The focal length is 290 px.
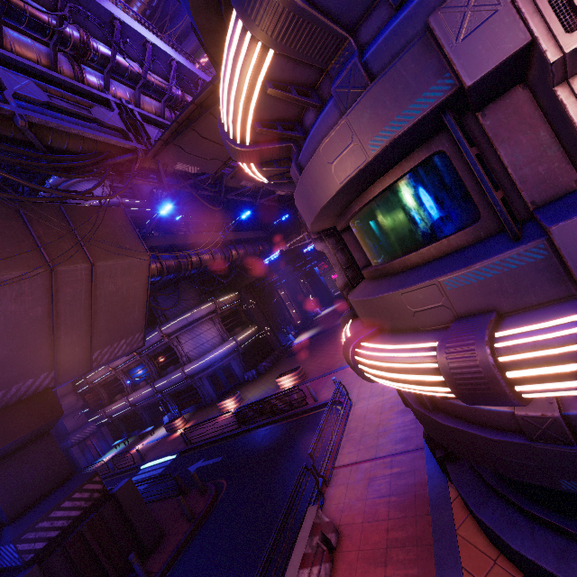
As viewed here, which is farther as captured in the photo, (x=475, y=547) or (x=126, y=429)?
(x=126, y=429)

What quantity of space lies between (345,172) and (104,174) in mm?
10684

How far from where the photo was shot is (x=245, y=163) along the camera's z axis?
19.2ft

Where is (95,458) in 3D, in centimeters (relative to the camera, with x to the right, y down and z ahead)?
(-2204, 1937, 3288)

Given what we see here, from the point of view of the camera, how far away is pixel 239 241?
26.8m

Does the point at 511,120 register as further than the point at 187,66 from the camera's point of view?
No

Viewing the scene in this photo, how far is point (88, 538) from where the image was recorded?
9742 millimetres

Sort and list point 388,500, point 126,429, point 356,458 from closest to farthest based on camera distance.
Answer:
1. point 388,500
2. point 356,458
3. point 126,429

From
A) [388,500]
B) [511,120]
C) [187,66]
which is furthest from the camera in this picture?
[187,66]

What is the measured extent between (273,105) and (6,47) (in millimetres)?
10926

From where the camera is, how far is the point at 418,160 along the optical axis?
3701mm

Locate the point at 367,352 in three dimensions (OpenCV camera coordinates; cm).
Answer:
(125, 100, 455)

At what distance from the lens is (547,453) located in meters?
3.49

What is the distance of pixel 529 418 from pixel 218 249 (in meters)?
21.5

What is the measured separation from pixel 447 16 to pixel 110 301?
1399 cm

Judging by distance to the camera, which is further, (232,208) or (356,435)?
(232,208)

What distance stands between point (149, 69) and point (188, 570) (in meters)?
20.3

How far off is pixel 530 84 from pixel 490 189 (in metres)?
1.00

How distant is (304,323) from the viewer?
44.8 meters

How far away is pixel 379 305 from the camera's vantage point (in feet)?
15.3

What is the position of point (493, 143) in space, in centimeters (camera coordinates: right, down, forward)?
(221, -156, 311)

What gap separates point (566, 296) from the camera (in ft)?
9.34

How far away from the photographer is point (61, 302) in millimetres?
10727
